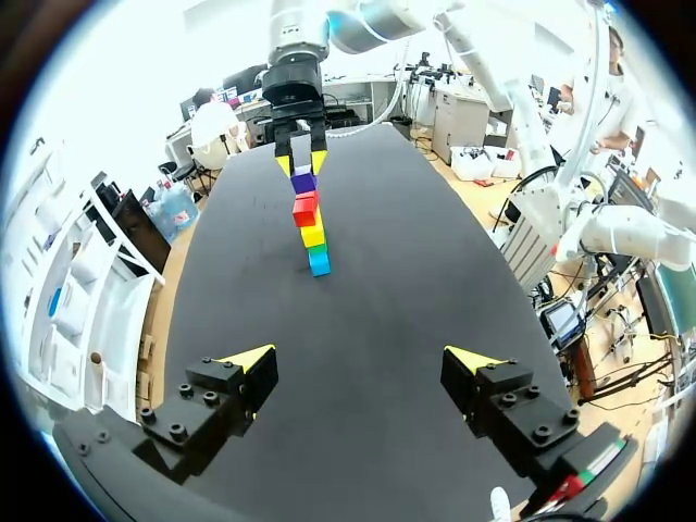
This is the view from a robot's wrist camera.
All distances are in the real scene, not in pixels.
how far apart the spot at (282, 262) and the spot at (548, 194)
It comes to 68.7 cm.
For this image, determine the depth of the spot at (282, 262).
41.6 cm or so.
is the spot at (280, 128) behind the spot at (548, 194) depth-wise
Yes or no?
no
closer to camera: the spot at (372, 90) or the spot at (206, 128)?
Closer: the spot at (206, 128)
Which has more distance from the camera: the spot at (342, 158) or the spot at (230, 239)?
The more distant is the spot at (342, 158).
